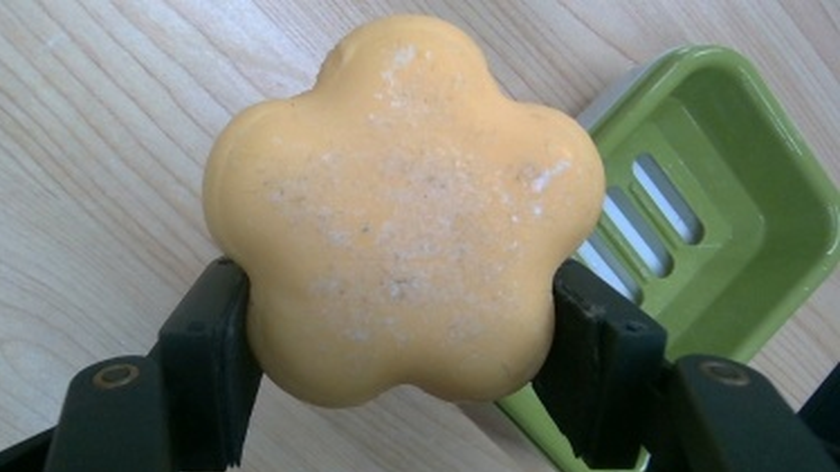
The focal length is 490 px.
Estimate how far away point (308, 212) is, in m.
0.068
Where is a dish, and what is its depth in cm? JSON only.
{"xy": [726, 239], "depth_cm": 18.5}
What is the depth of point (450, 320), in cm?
7.2
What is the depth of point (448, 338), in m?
0.072
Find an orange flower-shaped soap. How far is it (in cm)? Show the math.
Position in the image: (405, 207)
Opposite edges: (310, 92), (523, 385)
Size in the image = sqrt((523 - 310)^2 + (385 - 92)^2) = 362 px
Actual size ≈ 5.5 cm
Depth = focal length * actual size / size in the image = 490 * 5.5 / 362 = 7.4 cm
